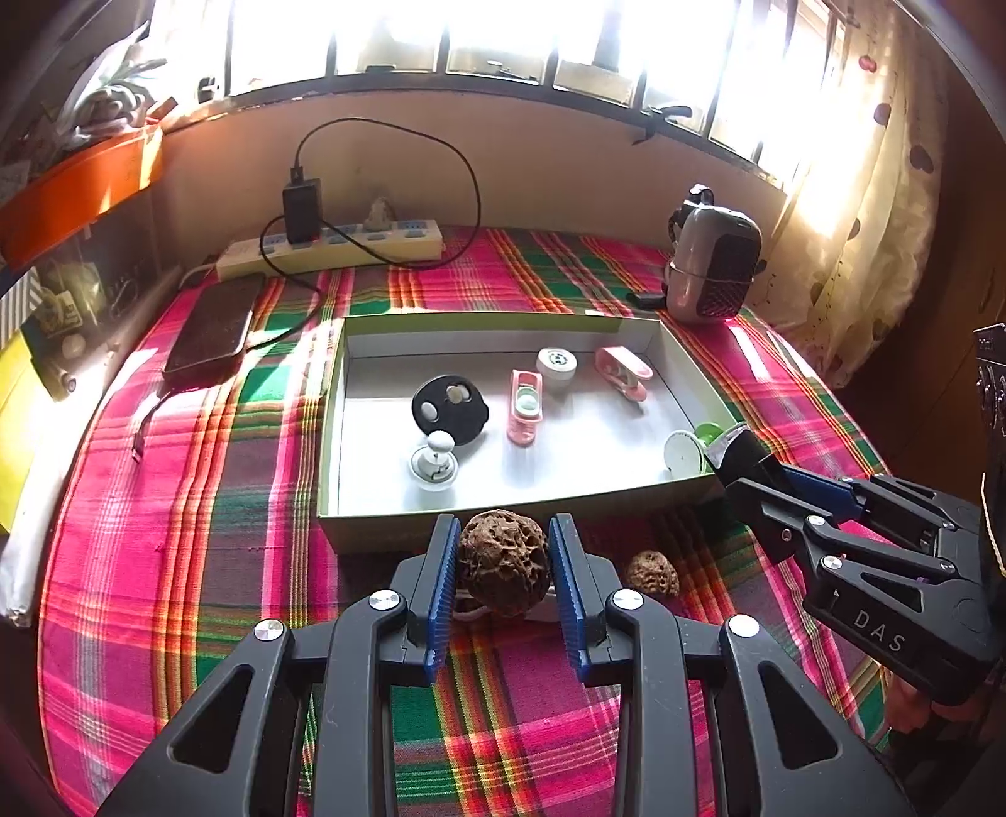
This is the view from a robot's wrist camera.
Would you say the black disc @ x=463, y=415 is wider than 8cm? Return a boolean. false
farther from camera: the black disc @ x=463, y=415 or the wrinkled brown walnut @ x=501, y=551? the black disc
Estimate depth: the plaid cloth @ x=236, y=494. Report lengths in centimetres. 17.2cm
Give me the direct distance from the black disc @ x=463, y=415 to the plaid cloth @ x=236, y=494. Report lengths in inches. 5.4in
